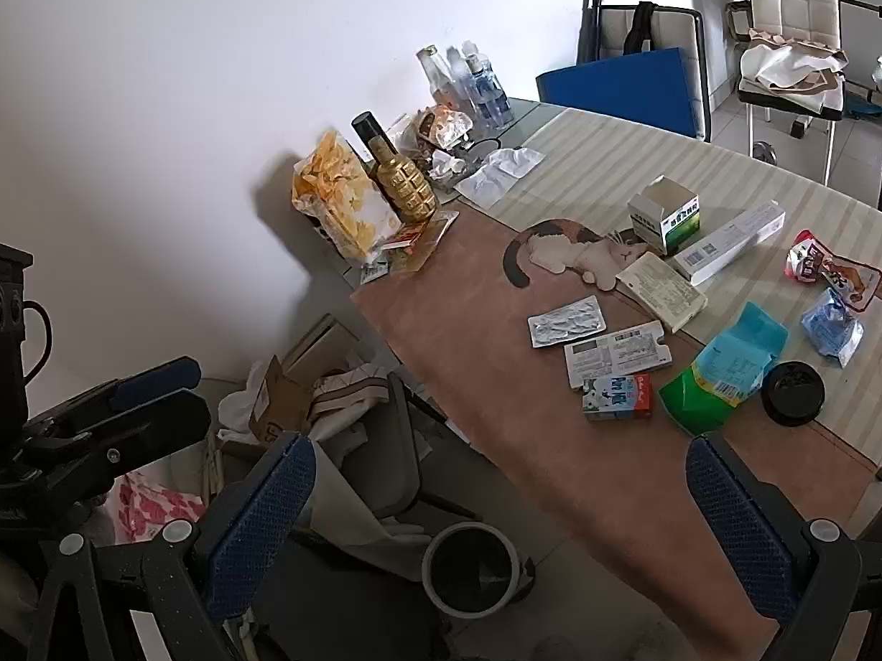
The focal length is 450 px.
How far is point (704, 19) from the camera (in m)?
1.61
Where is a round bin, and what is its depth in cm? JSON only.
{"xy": [472, 568], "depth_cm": 106.5}
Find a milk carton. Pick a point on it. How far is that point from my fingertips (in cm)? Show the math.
Where the fingertips would meet: pixel (505, 428), depth ~ 12.9 cm
Milk carton: pixel (617, 397), depth ~ 55.2 cm
Forward = object depth - fingertip depth = 55.2 - 12.9 = 42.3 cm
Right of the fingertips ~ 14.7 cm
Down from the fingertips ~ 8.1 cm
Distance = sqrt(forward**2 + right**2 + down**2) = sqrt(42.3**2 + 14.7**2 + 8.1**2) = 45.5 cm
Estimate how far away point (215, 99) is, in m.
0.74
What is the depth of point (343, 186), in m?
0.85
